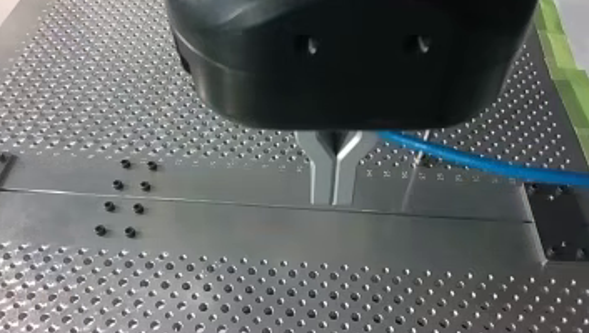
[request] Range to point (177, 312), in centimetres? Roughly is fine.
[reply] around 46 cm
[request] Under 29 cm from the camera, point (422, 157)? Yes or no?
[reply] no
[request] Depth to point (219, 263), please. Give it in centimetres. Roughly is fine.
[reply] around 50 cm
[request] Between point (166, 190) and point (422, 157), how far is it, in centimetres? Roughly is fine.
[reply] around 30 cm
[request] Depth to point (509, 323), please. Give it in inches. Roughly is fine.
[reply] around 18 in
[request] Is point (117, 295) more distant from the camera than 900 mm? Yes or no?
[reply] no
